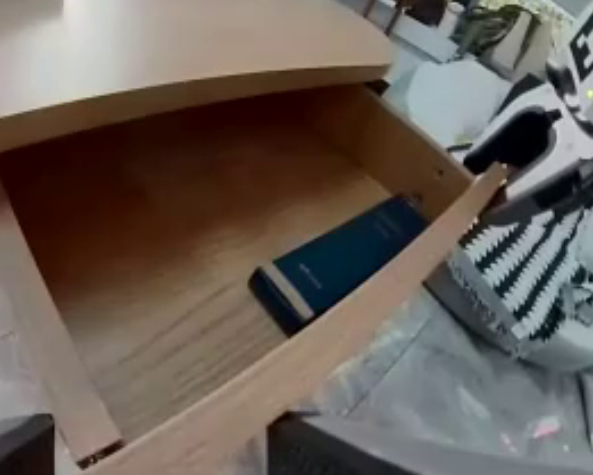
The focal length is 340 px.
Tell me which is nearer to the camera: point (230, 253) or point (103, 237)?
point (103, 237)

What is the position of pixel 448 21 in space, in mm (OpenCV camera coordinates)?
(646, -816, 1288)

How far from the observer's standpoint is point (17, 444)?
0.203ft

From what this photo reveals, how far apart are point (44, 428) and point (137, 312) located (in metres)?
0.085

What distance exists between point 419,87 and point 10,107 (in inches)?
41.30

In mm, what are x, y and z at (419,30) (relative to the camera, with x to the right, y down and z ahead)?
(540, -809, 1346)

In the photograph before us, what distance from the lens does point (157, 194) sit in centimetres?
20.2

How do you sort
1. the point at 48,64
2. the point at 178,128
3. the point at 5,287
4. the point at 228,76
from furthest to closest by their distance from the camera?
the point at 178,128 → the point at 228,76 → the point at 48,64 → the point at 5,287

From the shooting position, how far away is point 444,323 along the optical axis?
0.827 meters

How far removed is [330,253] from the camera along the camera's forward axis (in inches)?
8.85

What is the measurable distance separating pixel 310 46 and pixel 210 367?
225 mm

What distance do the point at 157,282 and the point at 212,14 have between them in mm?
196

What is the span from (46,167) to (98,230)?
0.058 m

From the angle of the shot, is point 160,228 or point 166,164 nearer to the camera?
point 160,228

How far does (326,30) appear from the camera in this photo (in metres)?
0.296

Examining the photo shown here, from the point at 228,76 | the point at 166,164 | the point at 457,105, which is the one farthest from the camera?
the point at 457,105

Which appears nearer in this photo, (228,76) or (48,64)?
(48,64)

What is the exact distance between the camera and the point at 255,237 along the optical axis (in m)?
0.230

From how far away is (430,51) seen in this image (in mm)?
1357

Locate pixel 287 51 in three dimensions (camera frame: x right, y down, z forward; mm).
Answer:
(0, -122, 218)

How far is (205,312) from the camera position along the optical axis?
177 mm

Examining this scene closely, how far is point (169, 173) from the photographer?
0.721ft

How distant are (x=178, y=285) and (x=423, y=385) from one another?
0.660 meters
